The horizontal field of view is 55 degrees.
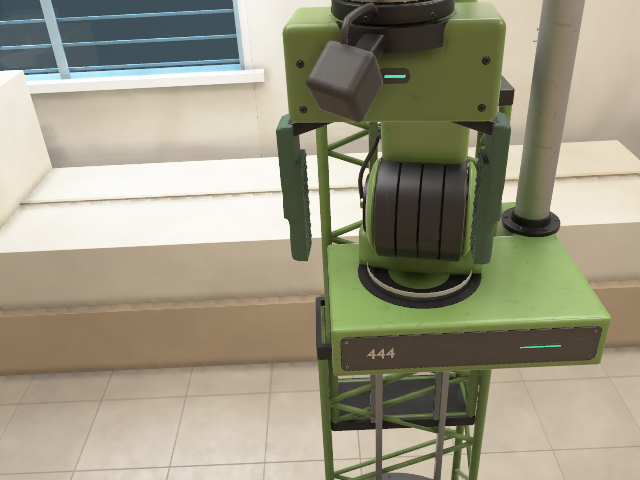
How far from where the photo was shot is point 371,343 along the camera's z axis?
78.1 centimetres

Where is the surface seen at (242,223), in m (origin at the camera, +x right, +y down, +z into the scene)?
(-0.275, -0.059, 2.175)

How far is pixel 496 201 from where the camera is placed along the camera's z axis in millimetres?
361

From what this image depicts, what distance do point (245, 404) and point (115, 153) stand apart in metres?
1.330

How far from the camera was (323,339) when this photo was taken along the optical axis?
110.1 cm

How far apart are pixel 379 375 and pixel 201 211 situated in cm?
133.7

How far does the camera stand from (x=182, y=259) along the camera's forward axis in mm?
2108

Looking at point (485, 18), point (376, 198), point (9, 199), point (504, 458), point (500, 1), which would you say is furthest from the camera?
point (500, 1)

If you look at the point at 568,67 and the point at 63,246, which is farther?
the point at 63,246

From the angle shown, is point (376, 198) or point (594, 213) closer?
point (376, 198)

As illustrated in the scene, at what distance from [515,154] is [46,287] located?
1.900 meters

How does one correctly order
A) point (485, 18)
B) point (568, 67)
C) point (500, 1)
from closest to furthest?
point (485, 18)
point (568, 67)
point (500, 1)

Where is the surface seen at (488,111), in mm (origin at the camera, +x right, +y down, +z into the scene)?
(88, -67, 320)

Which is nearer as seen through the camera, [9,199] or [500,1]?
[9,199]

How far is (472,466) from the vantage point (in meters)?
1.234

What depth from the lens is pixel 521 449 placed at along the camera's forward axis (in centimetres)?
192.2

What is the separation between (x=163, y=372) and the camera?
2295mm

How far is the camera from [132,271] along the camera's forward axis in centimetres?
213.0

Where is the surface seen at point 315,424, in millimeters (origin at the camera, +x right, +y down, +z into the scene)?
(-15, 616, 2047)

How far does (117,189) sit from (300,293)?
882mm

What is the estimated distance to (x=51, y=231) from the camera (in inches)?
86.28

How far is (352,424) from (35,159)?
1.946 m

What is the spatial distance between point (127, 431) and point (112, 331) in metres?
0.365
